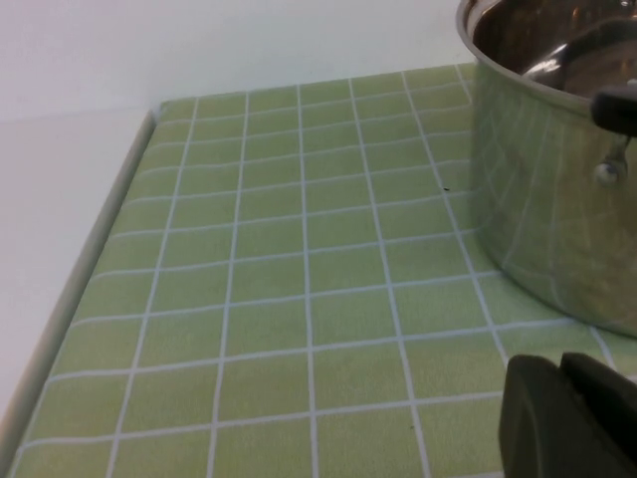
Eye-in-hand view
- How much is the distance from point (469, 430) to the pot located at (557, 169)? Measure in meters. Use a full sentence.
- The segment joining point (469, 430) and the pot located at (557, 169) has a length of 0.125 meters.
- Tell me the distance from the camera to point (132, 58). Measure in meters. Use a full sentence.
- The camera's distance to point (132, 58) comes out to 0.576 meters.
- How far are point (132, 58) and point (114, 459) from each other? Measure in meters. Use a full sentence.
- As the crow flies, point (132, 58) to point (114, 459) is 0.407 meters.
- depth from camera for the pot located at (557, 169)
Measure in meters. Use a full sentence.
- The camera sees the pot located at (557, 169) at a depth of 0.270 meters.
